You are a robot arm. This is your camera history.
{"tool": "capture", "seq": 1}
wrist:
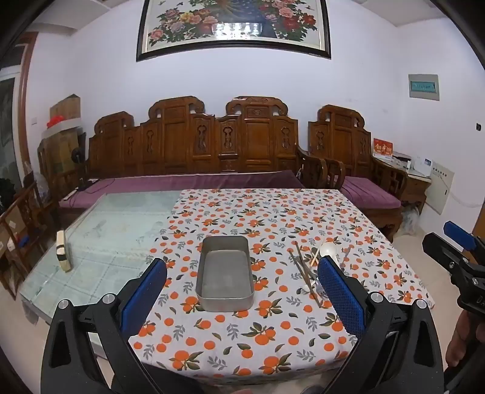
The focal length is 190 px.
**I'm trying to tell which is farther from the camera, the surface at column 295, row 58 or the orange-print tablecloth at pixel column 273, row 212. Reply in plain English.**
The surface at column 295, row 58 is the farther one.

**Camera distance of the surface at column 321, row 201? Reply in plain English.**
Approximately 0.817 m.

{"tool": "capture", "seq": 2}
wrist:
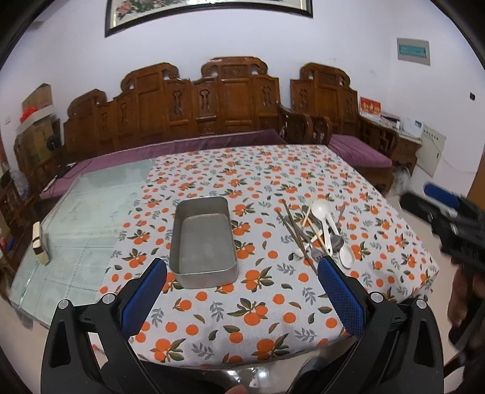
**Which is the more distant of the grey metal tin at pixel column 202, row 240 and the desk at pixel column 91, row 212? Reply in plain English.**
That would be the desk.

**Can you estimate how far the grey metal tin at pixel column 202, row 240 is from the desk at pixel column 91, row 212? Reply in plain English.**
It comes to 0.459 m.

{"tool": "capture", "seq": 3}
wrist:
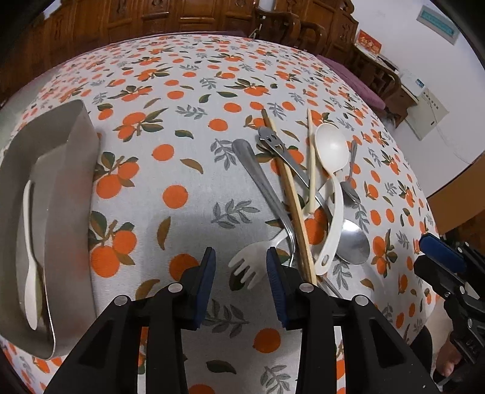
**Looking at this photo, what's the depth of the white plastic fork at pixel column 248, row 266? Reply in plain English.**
Around 0.131 m.

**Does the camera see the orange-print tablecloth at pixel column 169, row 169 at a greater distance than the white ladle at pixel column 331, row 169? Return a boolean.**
false

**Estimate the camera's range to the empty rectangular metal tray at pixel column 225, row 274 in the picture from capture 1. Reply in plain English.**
Looks like 0.451 m.

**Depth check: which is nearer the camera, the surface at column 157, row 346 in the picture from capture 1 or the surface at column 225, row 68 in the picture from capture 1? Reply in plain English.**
Closer: the surface at column 157, row 346 in the picture from capture 1

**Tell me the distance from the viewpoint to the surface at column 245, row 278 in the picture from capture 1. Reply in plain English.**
Roughly 0.440 m.

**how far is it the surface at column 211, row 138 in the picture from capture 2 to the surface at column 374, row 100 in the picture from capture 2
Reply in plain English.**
They're about 1.655 m apart.

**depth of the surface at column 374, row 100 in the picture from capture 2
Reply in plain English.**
Roughly 1.289 m from the viewpoint.

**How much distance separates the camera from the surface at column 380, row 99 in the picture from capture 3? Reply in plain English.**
About 0.743 m.

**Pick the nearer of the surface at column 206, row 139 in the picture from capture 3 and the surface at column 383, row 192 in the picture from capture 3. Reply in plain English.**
The surface at column 206, row 139 in the picture from capture 3, it seems.

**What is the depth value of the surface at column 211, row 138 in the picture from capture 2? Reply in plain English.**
Depth: 1.289 m.

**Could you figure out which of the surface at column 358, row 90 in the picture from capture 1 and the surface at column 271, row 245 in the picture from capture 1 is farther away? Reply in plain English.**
The surface at column 358, row 90 in the picture from capture 1 lies farther out.

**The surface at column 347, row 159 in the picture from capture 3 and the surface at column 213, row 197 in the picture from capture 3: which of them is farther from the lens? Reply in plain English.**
It's the surface at column 347, row 159 in the picture from capture 3.

